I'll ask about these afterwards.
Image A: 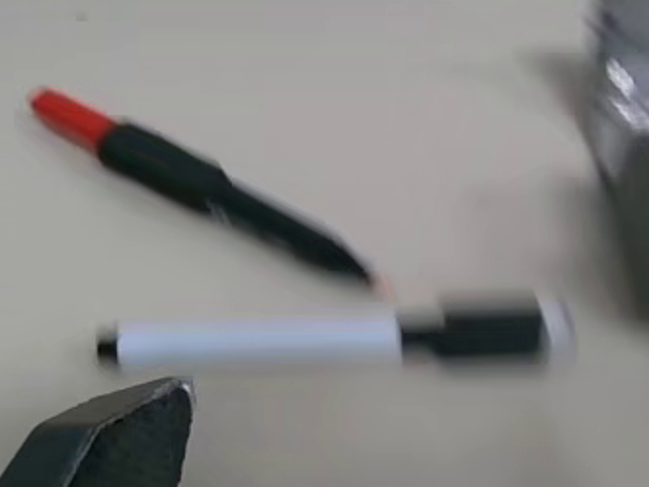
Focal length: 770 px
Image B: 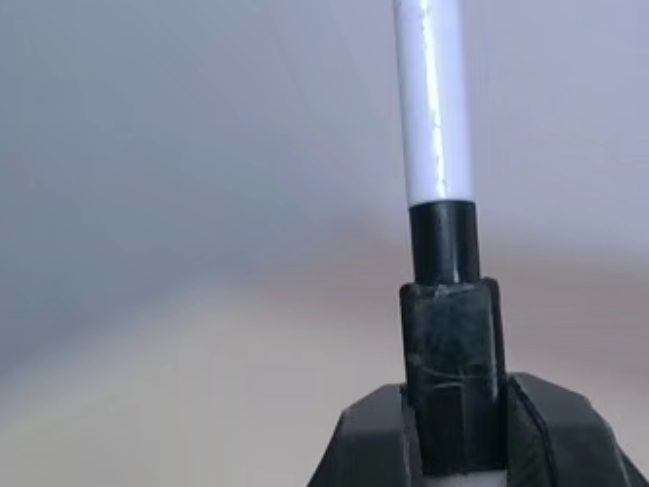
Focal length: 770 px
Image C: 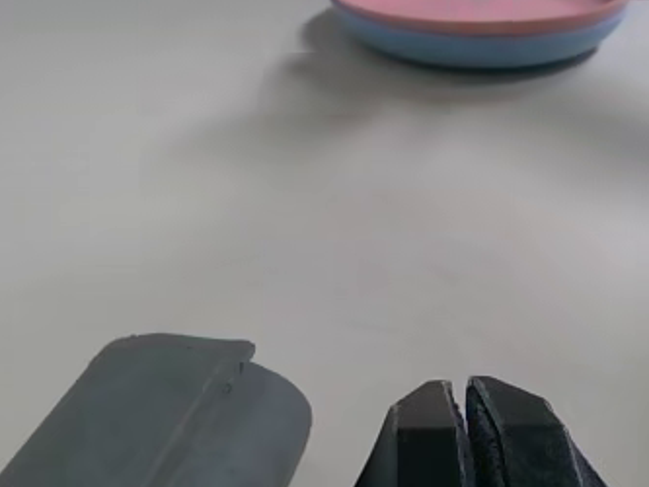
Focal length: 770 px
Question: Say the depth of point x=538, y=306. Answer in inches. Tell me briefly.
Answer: 10.2 in.

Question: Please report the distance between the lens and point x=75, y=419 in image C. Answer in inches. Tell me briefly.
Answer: About 6.8 in from the camera.

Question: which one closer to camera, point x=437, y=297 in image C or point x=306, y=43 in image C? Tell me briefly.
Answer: Going with point x=437, y=297 in image C.

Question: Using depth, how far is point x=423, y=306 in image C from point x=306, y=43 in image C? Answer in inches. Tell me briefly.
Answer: I get 10.6 in.

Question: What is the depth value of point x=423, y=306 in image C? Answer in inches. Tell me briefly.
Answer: 10.3 in from the camera.

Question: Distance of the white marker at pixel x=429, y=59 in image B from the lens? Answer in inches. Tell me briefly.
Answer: 4.1 in or so.

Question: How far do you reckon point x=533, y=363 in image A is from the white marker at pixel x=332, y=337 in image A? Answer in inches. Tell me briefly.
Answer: Approximately 1.8 in.

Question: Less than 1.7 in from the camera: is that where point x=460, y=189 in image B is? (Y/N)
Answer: N

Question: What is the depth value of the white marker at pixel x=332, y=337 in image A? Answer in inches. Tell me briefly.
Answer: Close to 7.0 in.

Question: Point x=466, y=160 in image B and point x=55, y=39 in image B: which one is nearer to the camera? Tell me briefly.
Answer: Point x=466, y=160 in image B is the nearer one.

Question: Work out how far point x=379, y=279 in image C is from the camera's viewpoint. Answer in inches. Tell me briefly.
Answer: 10.9 in.

